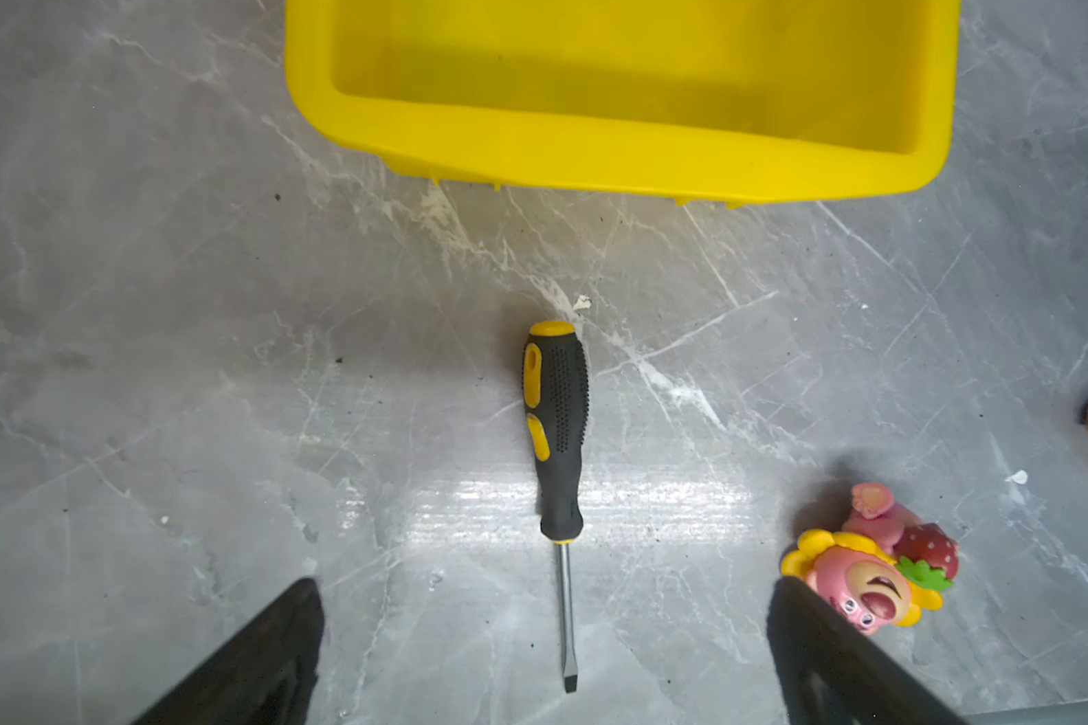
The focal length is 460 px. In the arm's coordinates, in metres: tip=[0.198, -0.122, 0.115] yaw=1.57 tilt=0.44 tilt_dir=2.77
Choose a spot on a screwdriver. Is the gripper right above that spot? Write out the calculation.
Screwdriver: pixel (554, 350)
Where the gripper would land: (507, 456)
Offset right in the picture ≈ 0.016 m
Offset up in the picture ≈ 0.044 m
Picture right, in the arm's axes = (cos(yaw), sin(yaw)) = (cos(1.57), sin(1.57)) = (0.001, 1.000)
Picture up, in the arm's axes = (-sin(yaw), cos(yaw)) = (-1.000, 0.001)
Move = offset right * picture right + offset up * picture up = 0.016 * (0.001, 1.000) + 0.044 * (-1.000, 0.001) = (-0.044, 0.016) m
Target = tip + move = (0.198, -0.122) + (-0.044, 0.016) = (0.154, -0.106) m
Distance to move = sqrt((-0.044)^2 + 0.016^2) = 0.047 m
Lined up (within 0.02 m)? 0.047 >= 0.02, so no
